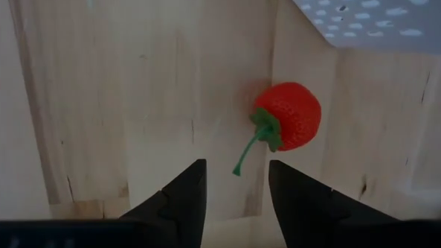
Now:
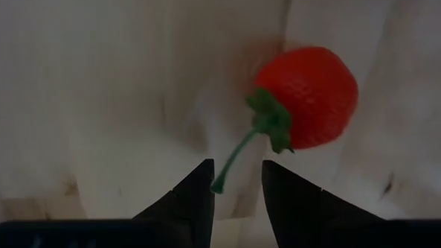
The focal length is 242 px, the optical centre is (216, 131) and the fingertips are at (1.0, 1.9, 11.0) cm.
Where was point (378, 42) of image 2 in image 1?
[333, 80]
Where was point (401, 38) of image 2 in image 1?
[348, 76]
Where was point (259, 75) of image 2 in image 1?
[258, 102]
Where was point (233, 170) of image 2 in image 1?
[245, 164]
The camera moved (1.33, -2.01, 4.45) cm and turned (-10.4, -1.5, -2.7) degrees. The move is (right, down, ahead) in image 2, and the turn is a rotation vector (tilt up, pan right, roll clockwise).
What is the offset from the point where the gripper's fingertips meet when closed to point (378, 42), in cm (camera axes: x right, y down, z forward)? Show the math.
Match in image 1: (333, 80)
Lens distortion: small
Corrected for the turn = (333, 80) rotated by (10.4, 1.5, 2.7) degrees = (351, 37)
Parallax in x = 351 − 378 = -27 px
Pixels from centre = 351 − 216 = 135 px
Depth = (focal length × move right − pixels from centre × move ahead) ÷ parallax = (242 × 1.33 − 135 × 4.45) ÷ (-27) = (321.86 − 600.75) ÷ (-27) = -278.89 ÷ (-27) = 10.3 cm
Right of the camera = (x − centre x) × depth ÷ focal length = (378 − 216) × 10.3 ÷ 242 = 6.9 cm
Down from the camera = (y − centre y) × depth ÷ focal length = (42 − 131) × 10.3 ÷ 242 = -3.8 cm
From the fingertips = (right, down, depth) − fingertips = (6.9, -3.8, 10.3) − (1.0, 1.9, 11.0) = (5.9, -5.7, -0.7) cm
Between the fingers? no
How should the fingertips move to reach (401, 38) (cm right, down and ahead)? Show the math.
Match in image 1: (348, 76)
Lens distortion: small
Corrected for the turn = (348, 76) rotated by (10.4, 1.5, 2.7) degrees = (368, 33)
Parallax in x = 368 − 401 = -33 px
Pixels from centre = 368 − 216 = 152 px
Depth = (focal length × move right − pixels from centre × move ahead) ÷ parallax = (242 × 1.33 − 152 × 4.45) ÷ (-33) = (321.86 − 676.4) ÷ (-33) = -354.54 ÷ (-33) = 10.7 cm
Right of the camera = (x − centre x) × depth ÷ focal length = (401 − 216) × 10.7 ÷ 242 = 8.2 cm
Down from the camera = (y − centre y) × depth ÷ focal length = (38 − 131) × 10.7 ÷ 242 = -4.1 cm
From the fingertips = (right, down, depth) − fingertips = (8.2, -4.1, 10.7) − (1.0, 1.9, 11.0) = (7.2, -6.0, -0.3) cm
Between the fingers? no
